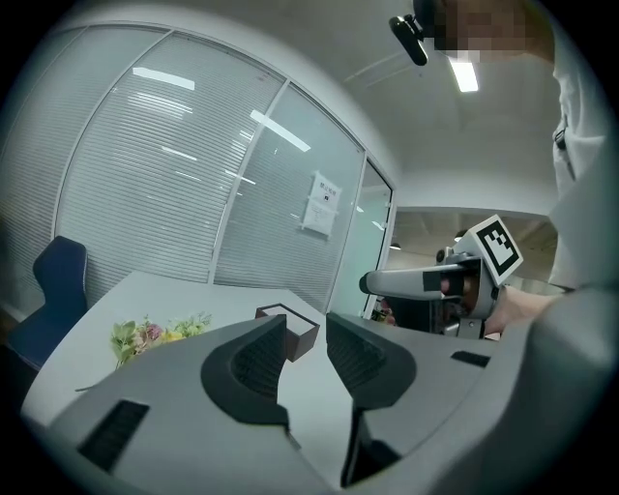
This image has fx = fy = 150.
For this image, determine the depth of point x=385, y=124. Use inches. ~68 inches.
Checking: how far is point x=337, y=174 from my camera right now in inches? ~50 inches.
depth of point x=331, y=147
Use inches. ~47 inches.
